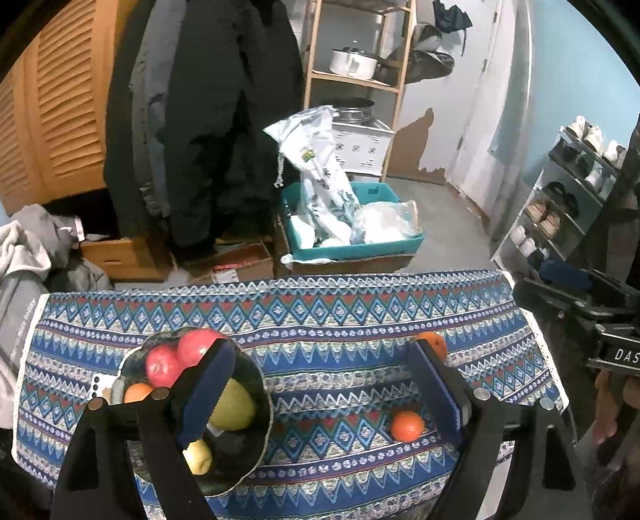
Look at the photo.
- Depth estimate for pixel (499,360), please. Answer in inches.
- Approximately 15.4 inches.
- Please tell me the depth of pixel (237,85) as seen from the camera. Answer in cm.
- Approximately 42.5 centimetres.
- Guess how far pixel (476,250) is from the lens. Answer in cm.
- Approximately 128.2 centimetres.
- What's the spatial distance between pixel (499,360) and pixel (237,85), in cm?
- Approximately 78.4 centimetres.
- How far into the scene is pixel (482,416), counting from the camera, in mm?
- Approximately 56 millimetres.
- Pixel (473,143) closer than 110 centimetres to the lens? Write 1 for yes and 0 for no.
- 0
